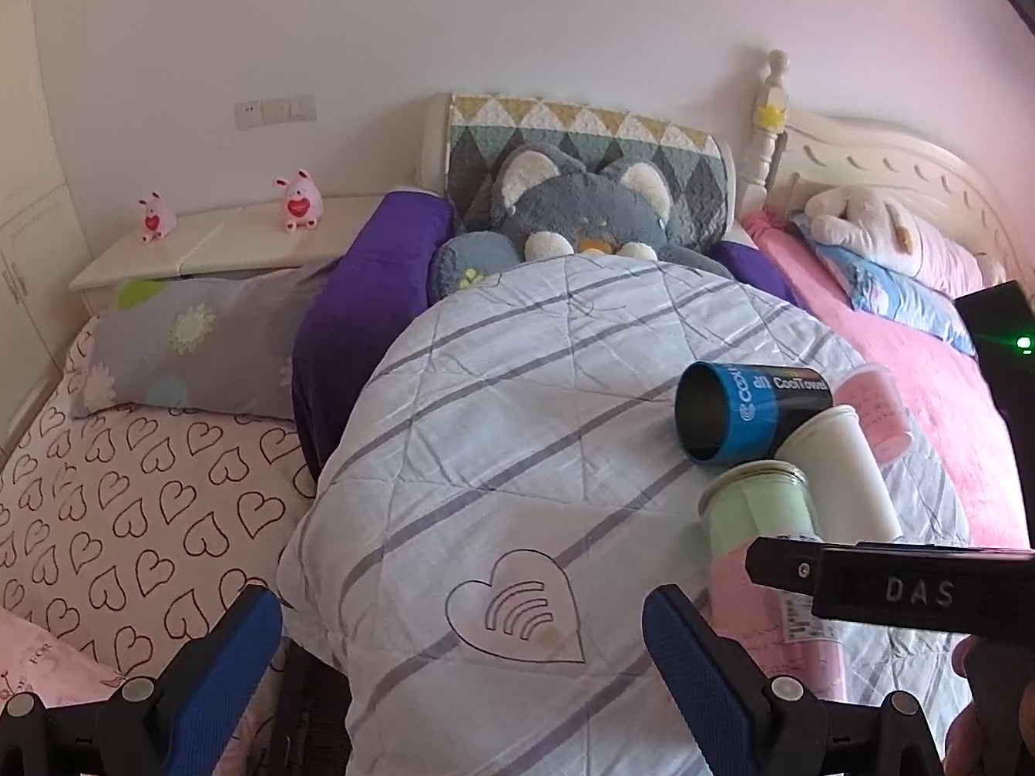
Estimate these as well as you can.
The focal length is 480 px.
Which is safer from a crop that removes the bottom part of the photo, the cup or the embroidered heart?
the cup
If one sentence says the cup is not left of centre and another says the cup is not right of centre, which sentence is wrong, the first or the second?
the second
In a list sorted by increasing x-coordinate, would an object exactly at the image centre come after or before the canister?
before
Sliding the embroidered heart straight sideways in the image until it meets the cup, which direction would it travel: right or left?
right
Which way would a fan aimed from the canister at the embroidered heart push the air, left or right as seen by the camera?
left
